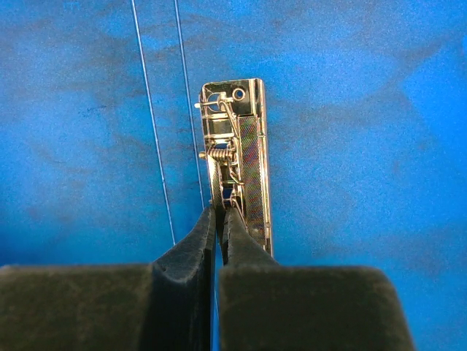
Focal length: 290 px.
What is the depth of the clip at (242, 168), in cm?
13.5
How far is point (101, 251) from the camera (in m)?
0.162
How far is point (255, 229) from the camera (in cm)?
14.4
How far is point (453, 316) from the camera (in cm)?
17.8
